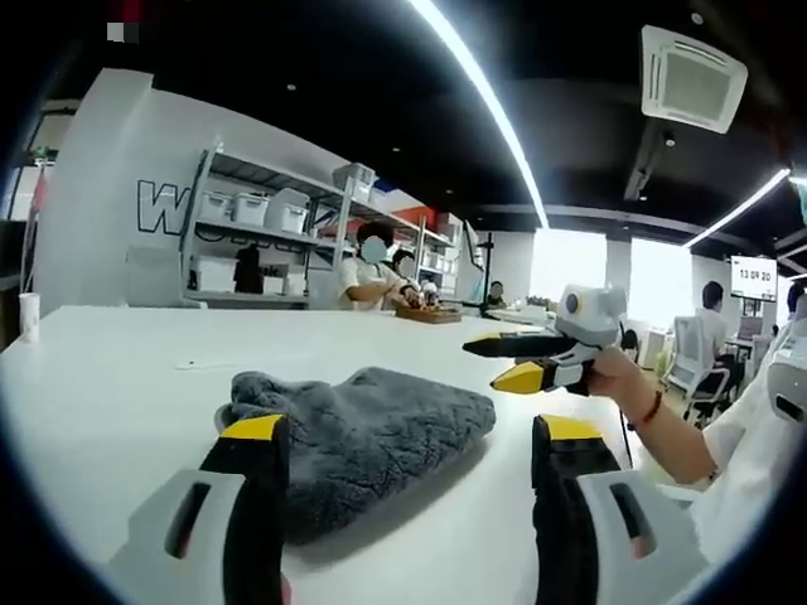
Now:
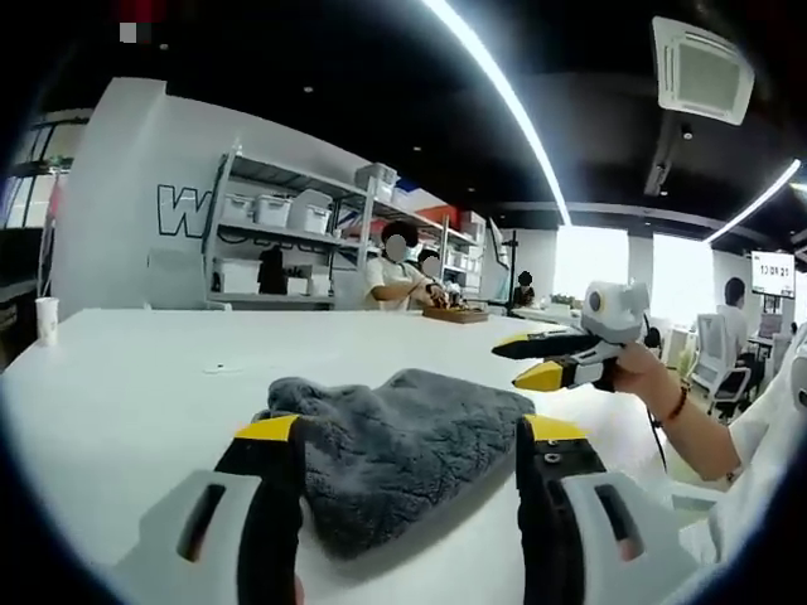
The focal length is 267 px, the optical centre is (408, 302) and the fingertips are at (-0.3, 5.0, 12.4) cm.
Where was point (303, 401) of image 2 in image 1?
[262, 395]
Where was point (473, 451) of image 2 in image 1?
[422, 447]
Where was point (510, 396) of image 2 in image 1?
[467, 395]
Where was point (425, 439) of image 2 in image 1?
[375, 433]
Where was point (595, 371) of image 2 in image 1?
[575, 373]
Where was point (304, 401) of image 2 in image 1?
[263, 394]
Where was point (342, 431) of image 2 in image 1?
[297, 424]
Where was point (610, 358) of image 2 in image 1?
[588, 360]
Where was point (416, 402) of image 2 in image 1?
[373, 399]
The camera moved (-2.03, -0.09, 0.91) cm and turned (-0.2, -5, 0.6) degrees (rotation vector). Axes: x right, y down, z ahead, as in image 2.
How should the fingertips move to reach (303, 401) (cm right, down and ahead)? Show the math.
Same point in image 1: (262, 395)
Lens distortion: too large to triangulate
Depth ≈ 19.4 cm
Right of the camera ≈ -8.5 cm
Down from the camera ≈ 8.1 cm
From the fingertips = (right, down, depth) − fingertips = (-8.5, 8.1, 19.4) − (-0.3, 5.0, 12.4) = (-8.2, 3.1, 7.0) cm
Between the fingers? no
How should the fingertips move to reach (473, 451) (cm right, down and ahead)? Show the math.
Same point in image 1: (422, 447)
Lens distortion: too large to triangulate
Depth ≈ 16.8 cm
Right of the camera ≈ 4.7 cm
Down from the camera ≈ 10.9 cm
From the fingertips = (right, down, depth) − fingertips = (4.7, 10.9, 16.8) − (-0.3, 5.0, 12.4) = (5.0, 5.9, 4.4) cm
Between the fingers? no
